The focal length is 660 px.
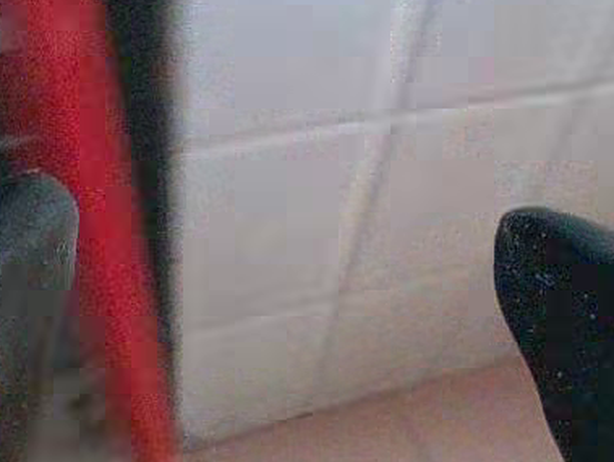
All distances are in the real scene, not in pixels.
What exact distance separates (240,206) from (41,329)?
434mm

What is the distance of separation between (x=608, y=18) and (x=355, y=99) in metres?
0.198

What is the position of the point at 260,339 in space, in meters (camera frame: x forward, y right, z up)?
(0.700, -0.050, -0.113)

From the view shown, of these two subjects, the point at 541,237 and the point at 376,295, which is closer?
the point at 541,237

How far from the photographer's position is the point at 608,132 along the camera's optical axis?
2.041 ft

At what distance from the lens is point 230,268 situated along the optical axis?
576 millimetres

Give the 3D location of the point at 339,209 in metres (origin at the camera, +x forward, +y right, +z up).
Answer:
(0.564, 0.026, 0.018)

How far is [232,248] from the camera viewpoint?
0.555 metres

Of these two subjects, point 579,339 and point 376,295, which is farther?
point 376,295

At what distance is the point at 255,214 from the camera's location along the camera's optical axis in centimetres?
53.0

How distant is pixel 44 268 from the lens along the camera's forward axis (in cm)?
8.1

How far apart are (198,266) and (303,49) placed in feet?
0.735

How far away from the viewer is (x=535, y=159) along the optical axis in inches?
24.12

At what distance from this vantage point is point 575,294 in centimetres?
8.4

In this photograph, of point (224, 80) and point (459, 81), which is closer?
point (224, 80)

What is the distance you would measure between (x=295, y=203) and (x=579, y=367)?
458mm

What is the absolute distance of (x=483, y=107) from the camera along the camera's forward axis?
20.70 inches

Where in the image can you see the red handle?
(65,169)
